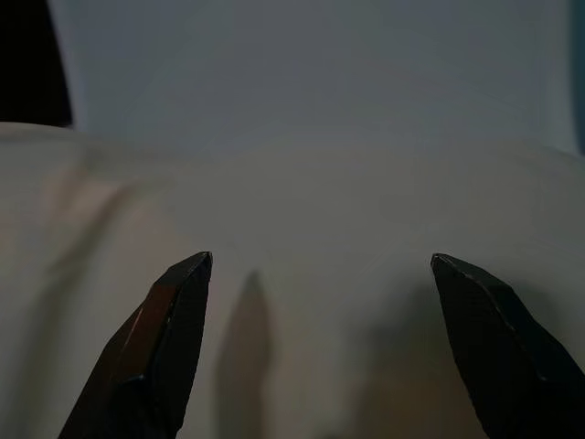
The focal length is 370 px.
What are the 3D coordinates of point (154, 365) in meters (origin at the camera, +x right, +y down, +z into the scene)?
(-0.025, 0.027, 0.068)

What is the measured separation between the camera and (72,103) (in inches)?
11.40

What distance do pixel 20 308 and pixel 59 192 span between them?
6.7cm

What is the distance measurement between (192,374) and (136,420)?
22 mm

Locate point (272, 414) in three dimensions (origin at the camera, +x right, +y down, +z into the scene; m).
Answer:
(-0.005, 0.061, 0.114)

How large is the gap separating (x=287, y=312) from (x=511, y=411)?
7.3 cm

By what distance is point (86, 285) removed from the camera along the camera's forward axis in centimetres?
13.6

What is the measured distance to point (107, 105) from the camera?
0.286 meters

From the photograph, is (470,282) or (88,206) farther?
(88,206)

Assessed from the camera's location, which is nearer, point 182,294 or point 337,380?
point 182,294

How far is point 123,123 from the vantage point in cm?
28.7

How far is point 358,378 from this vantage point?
0.378 ft

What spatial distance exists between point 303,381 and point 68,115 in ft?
0.932

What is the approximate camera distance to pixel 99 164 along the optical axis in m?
0.195

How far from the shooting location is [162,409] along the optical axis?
0.234ft

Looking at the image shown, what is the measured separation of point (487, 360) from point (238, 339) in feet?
0.255

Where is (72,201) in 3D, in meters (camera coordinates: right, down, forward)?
(-0.098, -0.007, 0.169)

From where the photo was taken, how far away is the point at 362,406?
0.112 meters

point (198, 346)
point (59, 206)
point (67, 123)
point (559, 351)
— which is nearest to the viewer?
point (559, 351)

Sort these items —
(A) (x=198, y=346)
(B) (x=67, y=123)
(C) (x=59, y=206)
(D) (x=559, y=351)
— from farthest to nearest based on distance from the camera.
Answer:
(B) (x=67, y=123)
(C) (x=59, y=206)
(A) (x=198, y=346)
(D) (x=559, y=351)

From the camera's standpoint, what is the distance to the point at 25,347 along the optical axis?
0.370 feet

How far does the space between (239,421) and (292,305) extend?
40 mm
